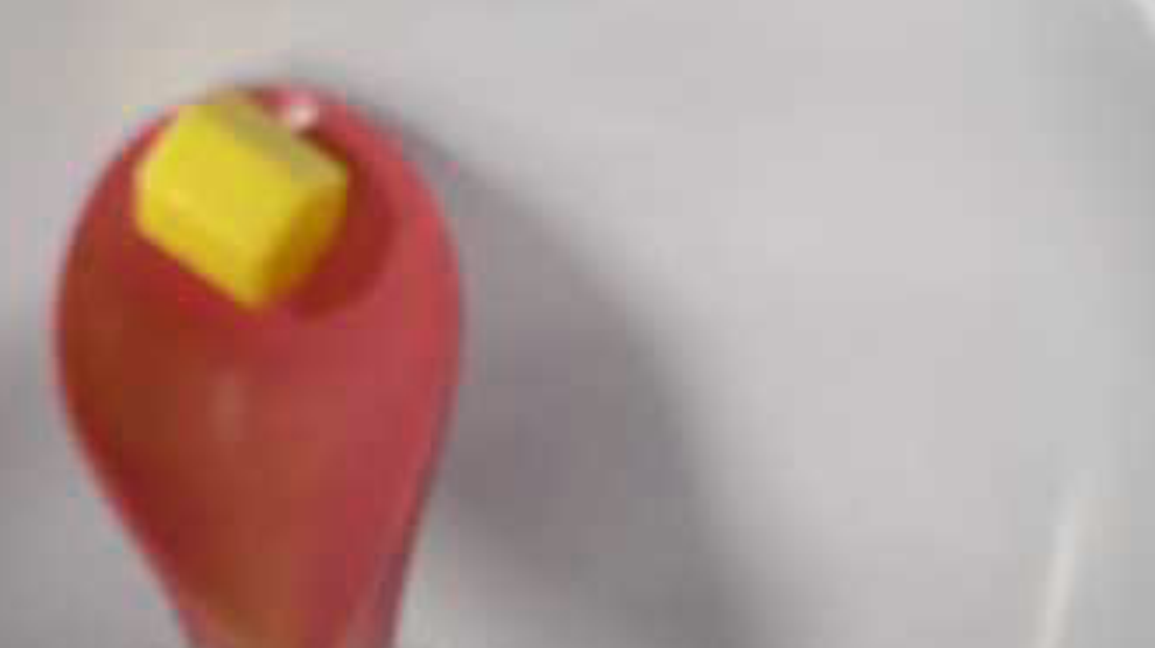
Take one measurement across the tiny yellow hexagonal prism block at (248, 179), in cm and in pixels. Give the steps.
Actual size ≈ 1.7 cm
Endpoints: (187, 269), (286, 125)
Size in the image = sqrt((286 - 187)^2 + (269 - 125)^2) = 175 px
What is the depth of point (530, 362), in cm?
22.9
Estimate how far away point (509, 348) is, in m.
0.230
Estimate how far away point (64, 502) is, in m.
0.229
